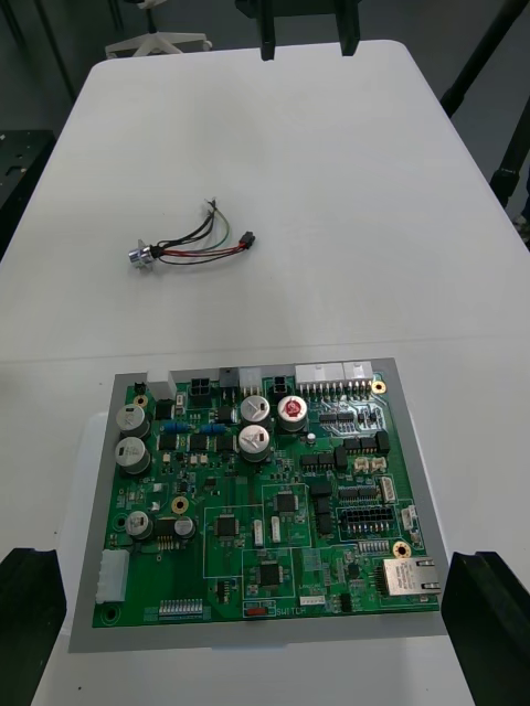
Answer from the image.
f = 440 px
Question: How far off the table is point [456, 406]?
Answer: 0.0 cm

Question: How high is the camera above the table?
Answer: 38.6 cm

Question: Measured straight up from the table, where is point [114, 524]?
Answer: 13.7 cm

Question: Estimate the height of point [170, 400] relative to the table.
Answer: 14.1 cm

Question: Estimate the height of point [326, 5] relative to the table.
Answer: 26.9 cm

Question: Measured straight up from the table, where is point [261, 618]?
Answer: 13.5 cm

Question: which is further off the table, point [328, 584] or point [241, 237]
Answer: point [328, 584]

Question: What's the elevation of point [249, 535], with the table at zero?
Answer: 13.6 cm

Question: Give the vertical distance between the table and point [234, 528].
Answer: 13.7 cm

